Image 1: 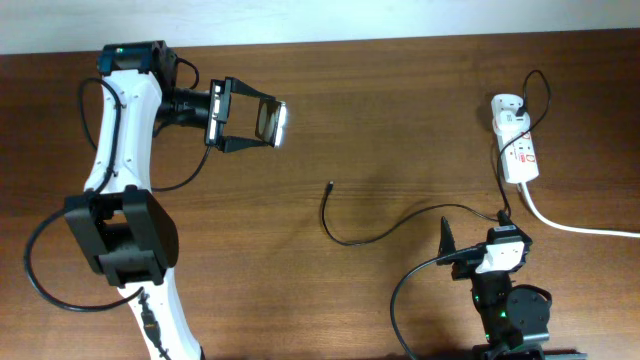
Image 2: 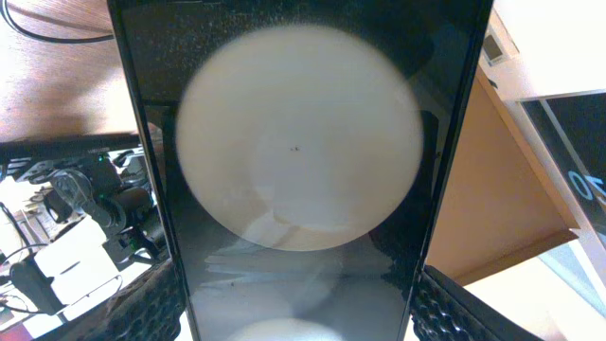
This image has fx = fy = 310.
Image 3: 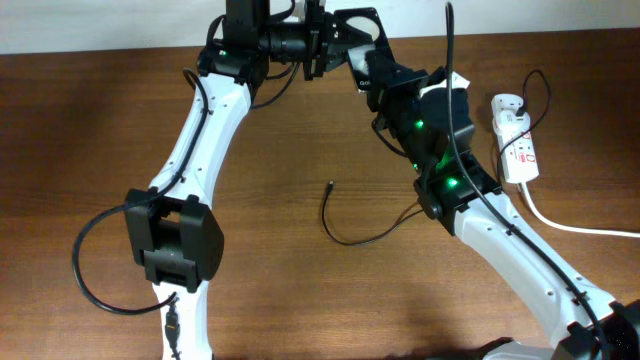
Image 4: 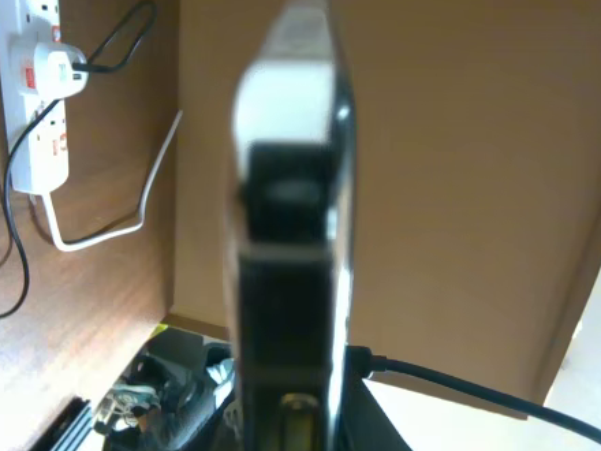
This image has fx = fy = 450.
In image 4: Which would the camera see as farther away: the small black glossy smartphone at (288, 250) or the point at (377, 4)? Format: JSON {"answer": "point at (377, 4)"}
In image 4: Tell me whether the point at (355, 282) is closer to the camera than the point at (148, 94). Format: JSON {"answer": false}
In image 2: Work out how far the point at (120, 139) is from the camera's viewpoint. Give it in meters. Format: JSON {"answer_m": 0.577}
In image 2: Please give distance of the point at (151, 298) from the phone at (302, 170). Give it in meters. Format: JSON {"answer_m": 0.047}
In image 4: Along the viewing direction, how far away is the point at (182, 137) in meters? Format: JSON {"answer_m": 0.855}
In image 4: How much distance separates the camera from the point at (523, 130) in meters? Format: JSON {"answer_m": 0.712}
